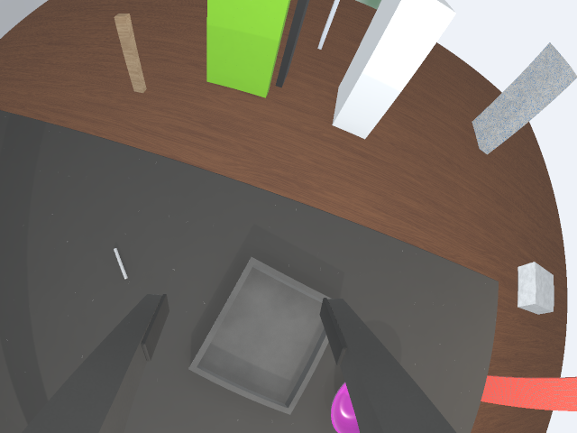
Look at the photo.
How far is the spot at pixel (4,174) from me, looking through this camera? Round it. ~28 cm
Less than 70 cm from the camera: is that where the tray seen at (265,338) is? yes
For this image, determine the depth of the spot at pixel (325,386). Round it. ~32 cm
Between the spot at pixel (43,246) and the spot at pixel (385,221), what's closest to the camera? the spot at pixel (43,246)
